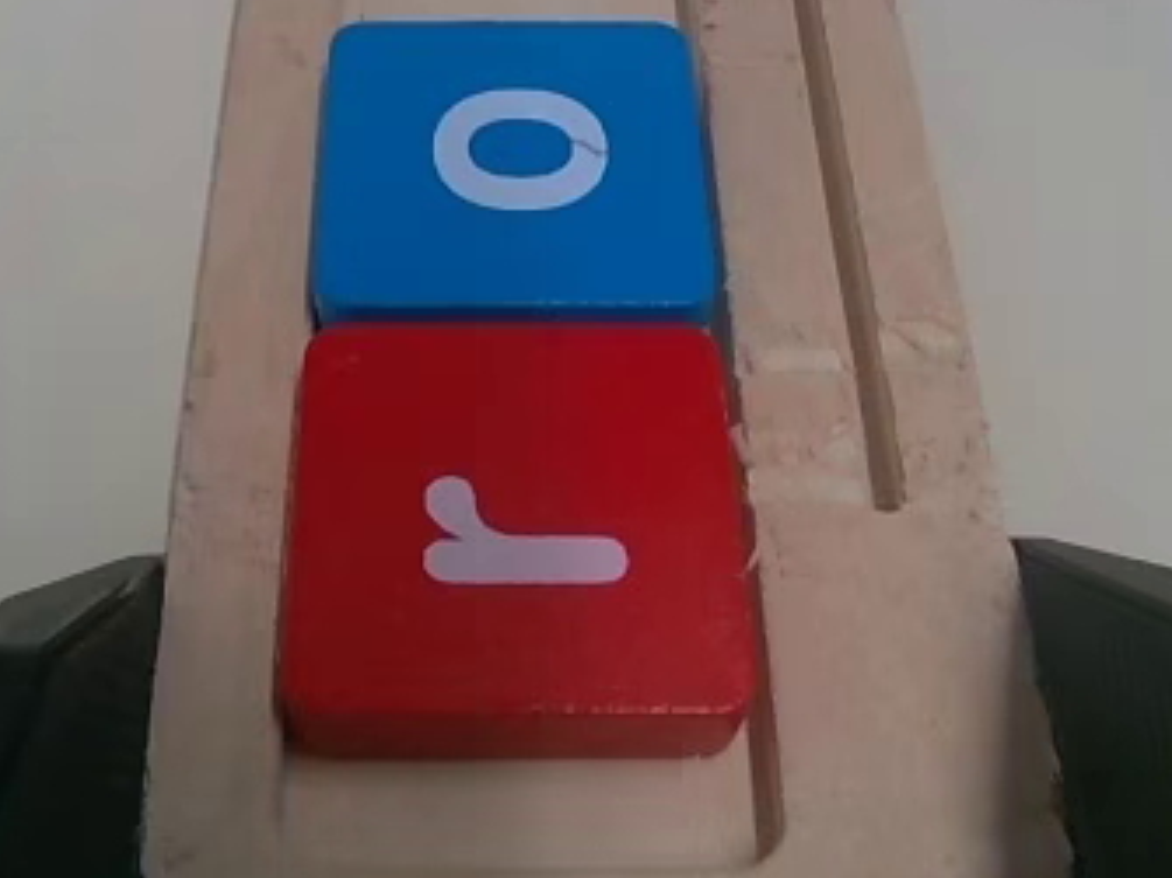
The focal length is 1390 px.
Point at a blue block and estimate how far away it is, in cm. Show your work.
Location: (512, 162)
Opposite edges: (320, 173), (704, 173)
Apparent span = 704 - 320 = 384 px
Physical span ≈ 3.1 cm
Depth = focal length × physical span / apparent span = 1390 × 3.1 / 384 = 11.2 cm
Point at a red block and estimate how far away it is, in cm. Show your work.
Location: (519, 547)
Opposite edges: (288, 540), (743, 540)
Apparent span = 743 - 288 = 455 px
Physical span ≈ 3.0 cm
Depth = focal length × physical span / apparent span = 1390 × 3.0 / 455 = 9.2 cm
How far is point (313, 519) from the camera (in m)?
0.093
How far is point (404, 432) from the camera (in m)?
0.097
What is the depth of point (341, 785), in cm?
9.1
